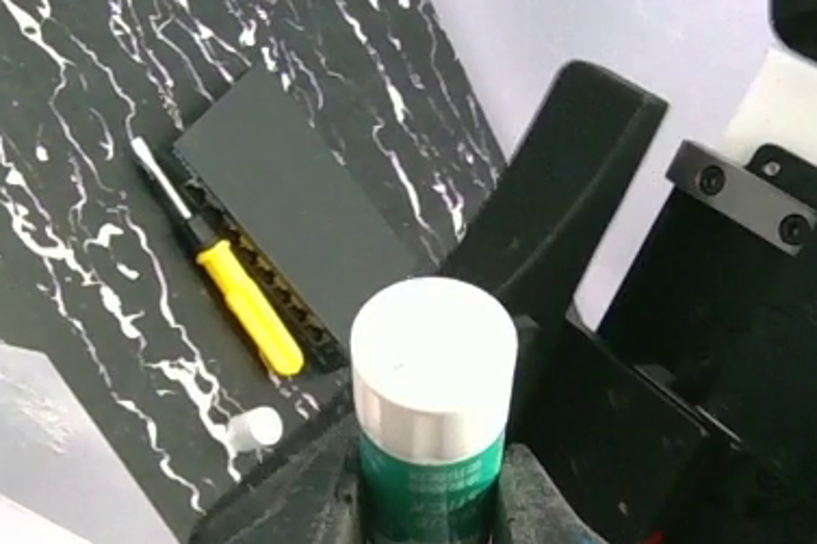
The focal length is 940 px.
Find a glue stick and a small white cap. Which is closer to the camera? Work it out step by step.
Glue stick: pixel (432, 347), depth ~ 10.8 cm
Small white cap: pixel (248, 423), depth ~ 48.4 cm
Comparison: 10.8 < 48.4
Closer to the camera: glue stick
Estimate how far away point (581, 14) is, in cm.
75.0
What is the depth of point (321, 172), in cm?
56.3
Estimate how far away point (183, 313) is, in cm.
48.8
